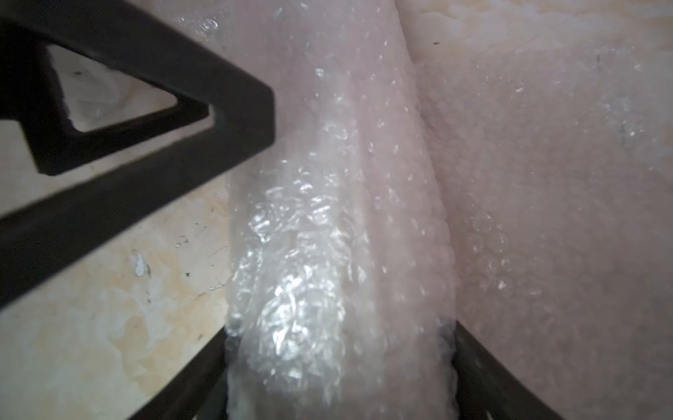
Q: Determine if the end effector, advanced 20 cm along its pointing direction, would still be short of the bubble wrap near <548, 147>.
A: no
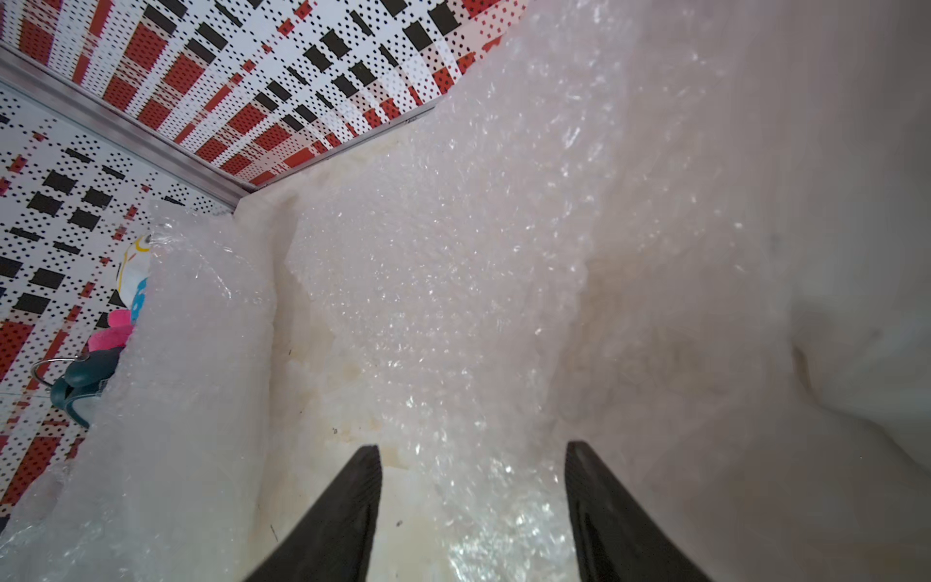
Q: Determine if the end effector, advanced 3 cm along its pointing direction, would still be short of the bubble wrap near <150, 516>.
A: yes
